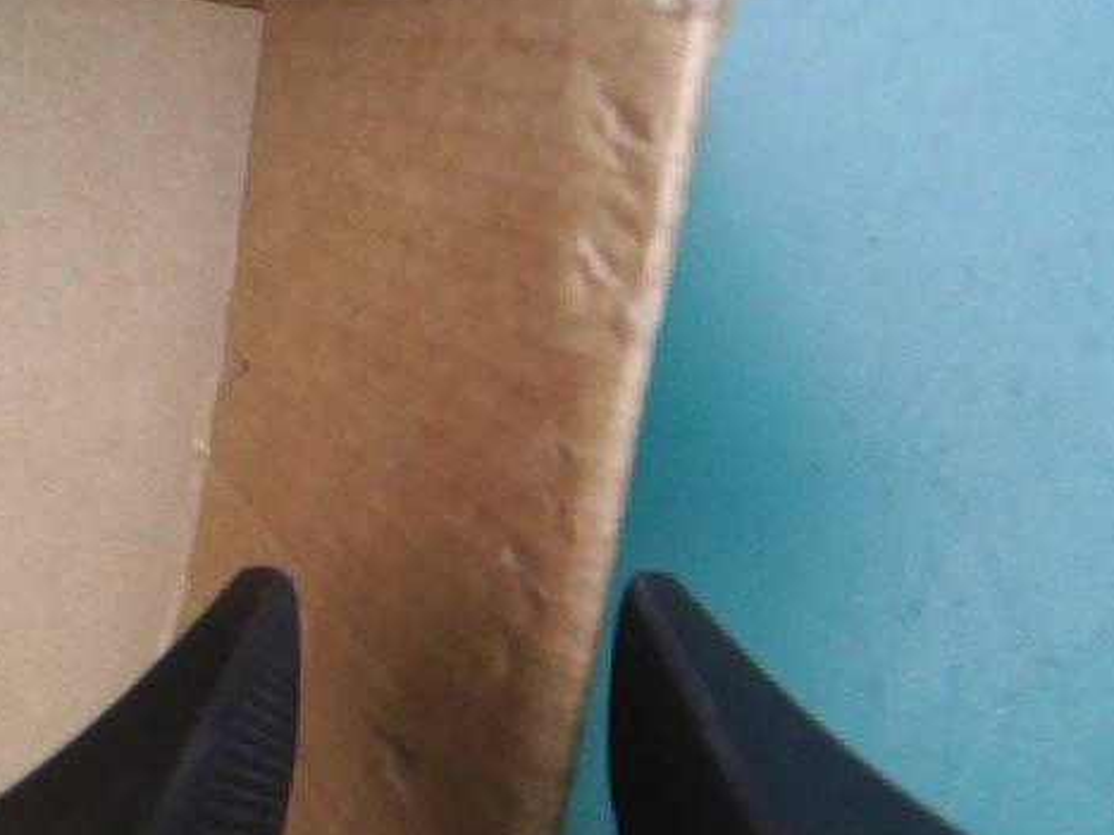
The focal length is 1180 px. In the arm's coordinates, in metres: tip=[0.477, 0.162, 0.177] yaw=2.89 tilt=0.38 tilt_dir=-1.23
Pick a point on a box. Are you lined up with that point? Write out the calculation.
Box: pixel (182, 208)
Where the gripper would land: (453, 655)
Error right in the image: about -0.071 m
Error up in the image: about 0.052 m
Image right, in the arm's axes = (cos(yaw), sin(yaw)) = (cos(2.89), sin(2.89)) = (-0.969, 0.249)
Image up, in the arm's axes = (-sin(yaw), cos(yaw)) = (-0.249, -0.969)
Move = error right * image right + error up * image up = -0.071 * (-0.969, 0.249) + 0.052 * (-0.249, -0.969) = (0.056, -0.068) m
Target = tip + move = (0.477, 0.162) + (0.056, -0.068) = (0.533, 0.094) m
Length of the move = sqrt(0.056^2 + (-0.068)^2) = 0.088 m
Lined up (within 0.02 m)? 0.088 >= 0.02, so no
